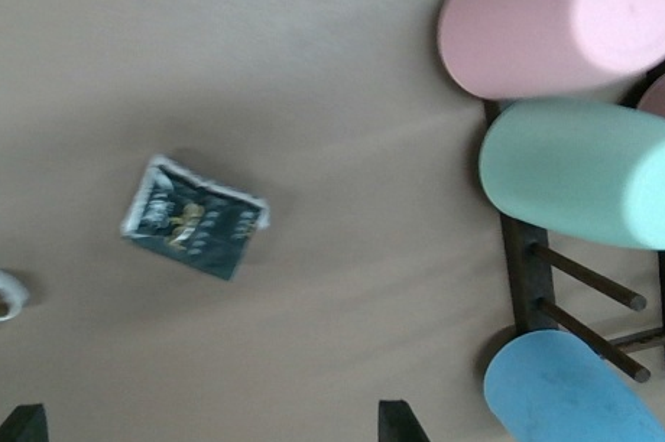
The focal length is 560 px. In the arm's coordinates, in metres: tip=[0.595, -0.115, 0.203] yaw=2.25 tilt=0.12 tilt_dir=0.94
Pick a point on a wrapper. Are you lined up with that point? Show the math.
Wrapper: pixel (192, 215)
Spot straight below the gripper: (221, 235)
Gap right in the image: about -0.017 m
Gap up in the image: about 0.012 m
Image right, in the arm's axes = (cos(yaw), sin(yaw)) = (cos(2.25), sin(2.25)) = (-0.628, 0.778)
Image up, in the arm's axes = (-sin(yaw), cos(yaw)) = (-0.778, -0.628)
Move = gap right * image right + gap up * image up = -0.017 * (-0.628, 0.778) + 0.012 * (-0.778, -0.628) = (0.001, -0.021) m
Goal = tip + move = (0.595, -0.115) + (0.001, -0.021) = (0.596, -0.136) m
Length of the move = sqrt(0.001^2 + (-0.021)^2) = 0.021 m
Lined up (within 0.02 m)? 0.021 >= 0.02, so no
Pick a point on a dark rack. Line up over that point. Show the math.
Dark rack: pixel (526, 278)
Spot straight below the gripper: (221, 235)
Gap right in the image: about 0.201 m
Gap up in the image: about -0.033 m
Image right, in the arm's axes = (cos(yaw), sin(yaw)) = (cos(2.25), sin(2.25)) = (-0.628, 0.778)
Image up, in the arm's axes = (-sin(yaw), cos(yaw)) = (-0.778, -0.628)
Move = gap right * image right + gap up * image up = 0.201 * (-0.628, 0.778) + (-0.033) * (-0.778, -0.628) = (-0.101, 0.177) m
Goal = tip + move = (0.595, -0.115) + (-0.101, 0.177) = (0.494, 0.062) m
Length of the move = sqrt((-0.101)^2 + 0.177^2) = 0.204 m
Lined up to begin with (within 0.02 m)? 0.204 >= 0.02, so no
